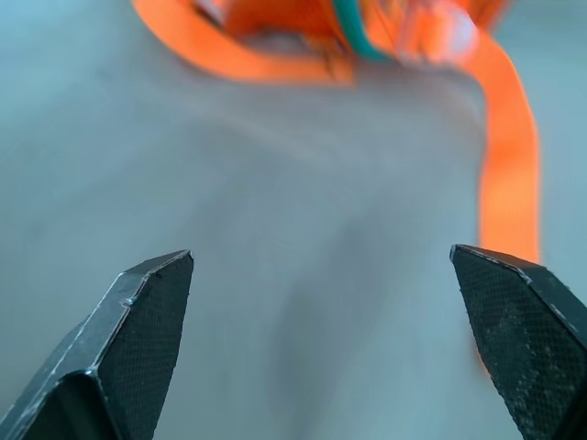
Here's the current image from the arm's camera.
Prompt: How far is point x=566, y=311 from me, looking through this camera? Give it in inches.
Response: 2.5 inches

Prompt: What's the straight distance from point x=364, y=182 over to point x=508, y=362? Give it in inches.
Response: 4.2 inches

Prompt: Of point x=487, y=363 and point x=364, y=182, is the latter farther from the camera?
Response: yes

Prompt: How far into the scene is point x=269, y=411, counting from the camera? Give it in inches.
Response: 4.4 inches

